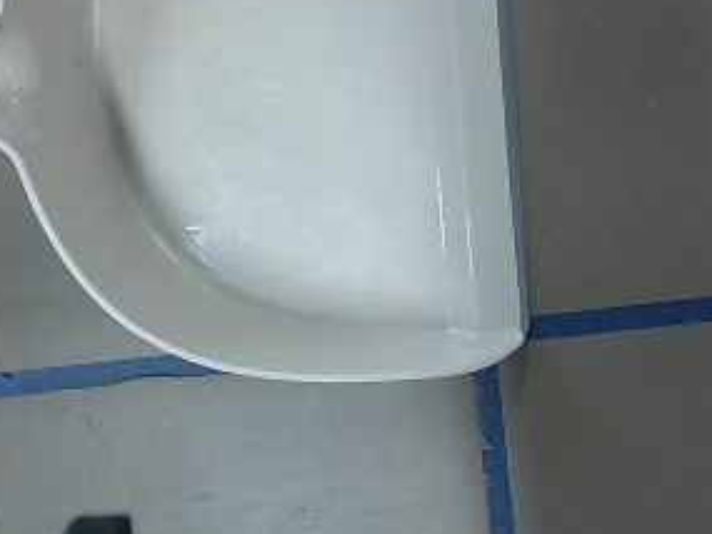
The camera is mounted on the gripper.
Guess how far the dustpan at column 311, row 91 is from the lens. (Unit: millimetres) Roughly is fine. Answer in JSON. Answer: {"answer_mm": 438}
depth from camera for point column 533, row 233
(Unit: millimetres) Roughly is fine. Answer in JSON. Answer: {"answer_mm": 438}
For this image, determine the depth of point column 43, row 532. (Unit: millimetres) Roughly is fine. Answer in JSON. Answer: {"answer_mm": 457}
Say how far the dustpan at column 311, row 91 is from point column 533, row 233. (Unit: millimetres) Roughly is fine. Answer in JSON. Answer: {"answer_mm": 100}
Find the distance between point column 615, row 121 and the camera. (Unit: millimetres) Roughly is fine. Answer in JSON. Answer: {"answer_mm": 431}
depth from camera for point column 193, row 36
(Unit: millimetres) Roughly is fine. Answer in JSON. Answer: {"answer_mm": 438}
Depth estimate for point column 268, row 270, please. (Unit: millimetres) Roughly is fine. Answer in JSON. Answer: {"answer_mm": 443}
